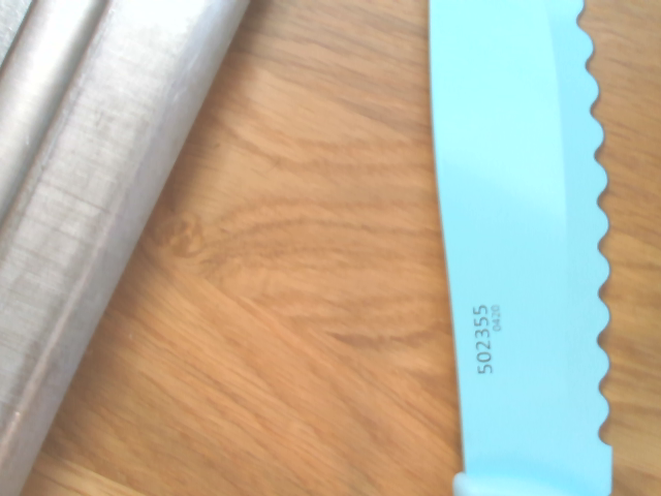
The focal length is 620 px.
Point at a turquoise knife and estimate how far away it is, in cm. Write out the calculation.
Location: (517, 134)
Endpoints: (446, 252), (598, 243)
Size in pixels = √((598 - 446)² + (252 - 243)²) = 152 px
Physical size ≈ 3.3 cm
Distance = focal length × physical size / size in pixels = 620 × 3.3 / 152 = 13.5 cm
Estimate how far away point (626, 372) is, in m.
0.141
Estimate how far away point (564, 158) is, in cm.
13.8
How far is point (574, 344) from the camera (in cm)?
13.6
